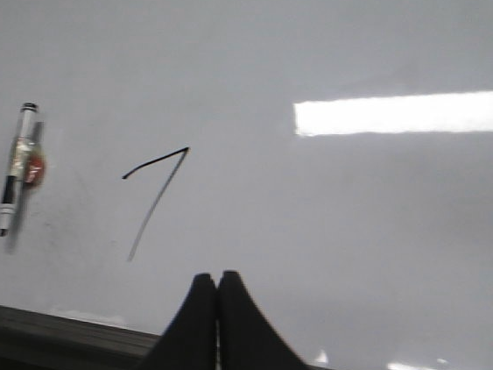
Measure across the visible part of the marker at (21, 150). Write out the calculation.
Real size ≈ 13.6 cm
Endpoints: (2, 236), (33, 103)
Size in the image = √((33 - 2)² + (236 - 103)²) = 137 px
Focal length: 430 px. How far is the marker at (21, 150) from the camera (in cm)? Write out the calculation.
Distance from the camera = focal length × real size / size in the image = 430 × 13.6 / 137 = 42.7 cm
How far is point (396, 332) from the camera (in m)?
0.29
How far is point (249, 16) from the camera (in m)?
0.42
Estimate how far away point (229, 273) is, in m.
0.11
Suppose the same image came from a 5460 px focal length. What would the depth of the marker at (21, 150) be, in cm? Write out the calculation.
Distance from the camera = focal length × real size / size in the image = 5460 × 13.6 / 137 = 542.0 cm
